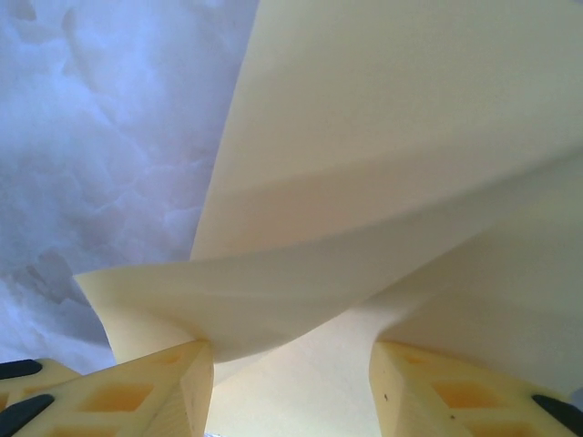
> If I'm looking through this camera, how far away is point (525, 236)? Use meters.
0.065 m.
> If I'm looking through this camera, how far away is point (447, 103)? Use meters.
0.064 m.
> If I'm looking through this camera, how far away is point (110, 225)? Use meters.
0.124 m.
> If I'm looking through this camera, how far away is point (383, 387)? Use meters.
0.083 m.
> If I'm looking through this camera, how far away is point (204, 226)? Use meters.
0.103 m.
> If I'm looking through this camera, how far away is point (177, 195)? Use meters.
0.104 m.
